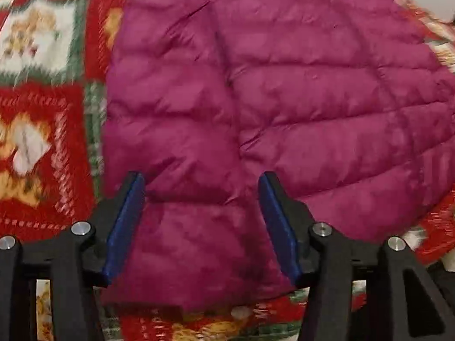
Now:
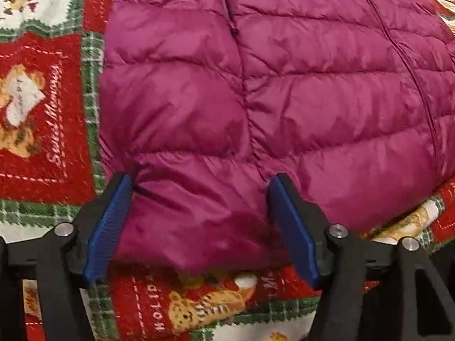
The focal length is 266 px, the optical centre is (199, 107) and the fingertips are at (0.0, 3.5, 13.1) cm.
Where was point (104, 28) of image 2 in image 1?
[105, 77]
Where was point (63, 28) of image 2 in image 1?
[65, 75]
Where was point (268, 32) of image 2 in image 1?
[261, 82]
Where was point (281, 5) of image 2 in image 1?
[274, 52]
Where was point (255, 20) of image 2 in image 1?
[249, 71]
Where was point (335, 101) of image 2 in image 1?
[323, 148]
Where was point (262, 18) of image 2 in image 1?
[256, 68]
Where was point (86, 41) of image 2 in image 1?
[88, 91]
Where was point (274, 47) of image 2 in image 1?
[267, 98]
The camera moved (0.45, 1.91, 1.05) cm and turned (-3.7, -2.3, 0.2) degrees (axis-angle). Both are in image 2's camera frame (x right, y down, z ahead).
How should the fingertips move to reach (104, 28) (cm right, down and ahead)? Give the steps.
In image 1: (105, 77)
Lens distortion: too large to triangulate
Depth by eye ≈ 14.9 cm
Right of the camera ≈ -5.8 cm
Down from the camera ≈ -4.8 cm
From the fingertips = (right, down, depth) − fingertips = (-5.8, -4.8, 14.9) − (0.0, 3.5, 13.1) = (-5.8, -8.3, 1.8) cm
Between the fingers? no
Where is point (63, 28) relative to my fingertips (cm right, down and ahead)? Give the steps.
In image 1: (65, 75)
Lens distortion: too large to triangulate
Depth by eye ≈ 14.3 cm
Right of the camera ≈ -8.4 cm
Down from the camera ≈ -4.9 cm
From the fingertips = (right, down, depth) − fingertips = (-8.4, -4.9, 14.3) − (0.0, 3.5, 13.1) = (-8.4, -8.4, 1.2) cm
Between the fingers? no
